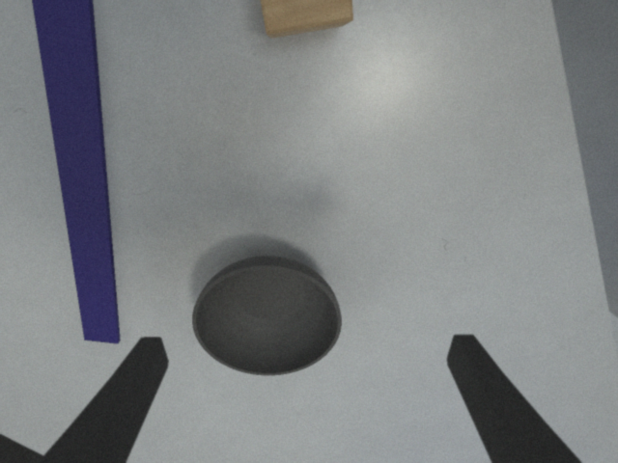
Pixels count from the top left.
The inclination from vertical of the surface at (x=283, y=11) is 90 deg.
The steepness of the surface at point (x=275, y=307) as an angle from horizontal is 0 deg.
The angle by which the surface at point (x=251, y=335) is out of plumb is 47 deg.
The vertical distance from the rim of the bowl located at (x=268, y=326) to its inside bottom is 31 mm.
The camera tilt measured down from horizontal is 61 deg.
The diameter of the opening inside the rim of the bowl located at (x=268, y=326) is 88 mm.
